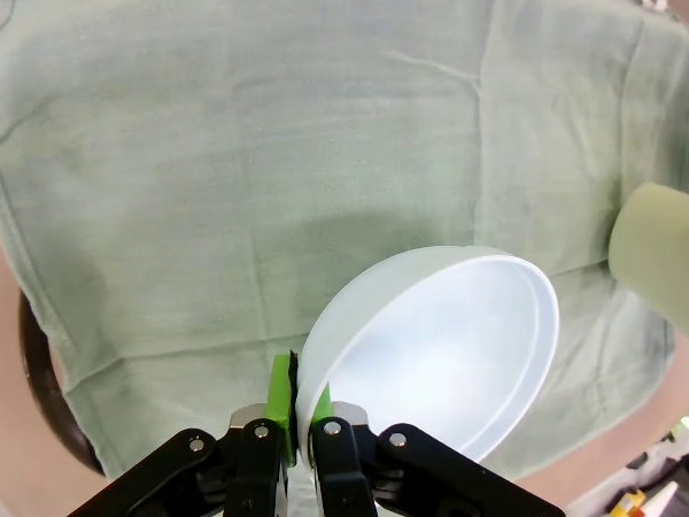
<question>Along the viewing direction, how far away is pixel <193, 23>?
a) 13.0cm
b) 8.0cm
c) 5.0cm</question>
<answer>a)</answer>
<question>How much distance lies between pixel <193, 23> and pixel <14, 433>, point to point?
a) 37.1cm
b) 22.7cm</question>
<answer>b)</answer>
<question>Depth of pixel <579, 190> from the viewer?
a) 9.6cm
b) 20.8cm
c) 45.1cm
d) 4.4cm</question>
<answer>b)</answer>
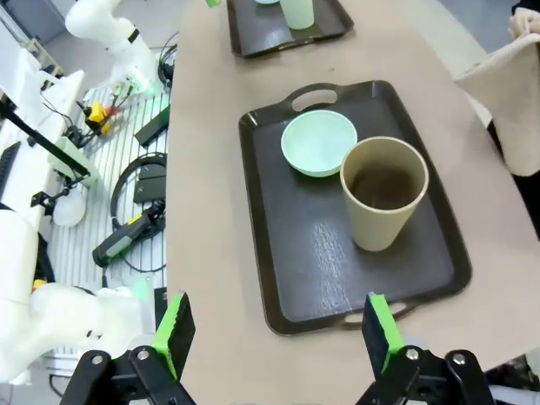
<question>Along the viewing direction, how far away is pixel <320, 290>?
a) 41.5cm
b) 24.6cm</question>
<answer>a)</answer>
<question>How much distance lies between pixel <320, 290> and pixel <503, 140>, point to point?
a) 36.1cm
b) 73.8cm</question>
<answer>a)</answer>
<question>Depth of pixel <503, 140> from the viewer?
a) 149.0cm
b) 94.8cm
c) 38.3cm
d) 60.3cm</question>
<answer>c)</answer>
